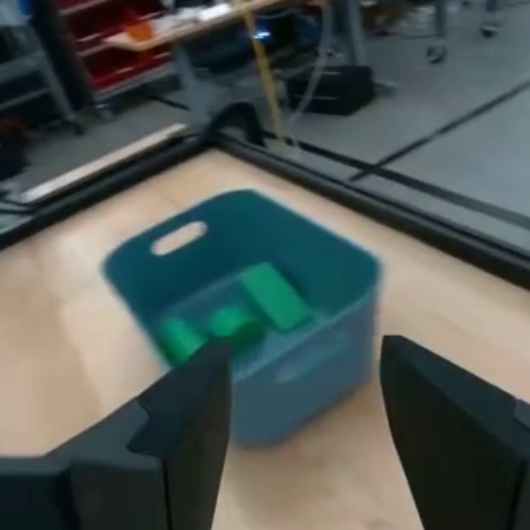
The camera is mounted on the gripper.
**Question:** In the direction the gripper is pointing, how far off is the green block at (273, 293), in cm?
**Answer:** Approx. 26.8 cm.

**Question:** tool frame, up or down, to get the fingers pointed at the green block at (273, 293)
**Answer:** Down.

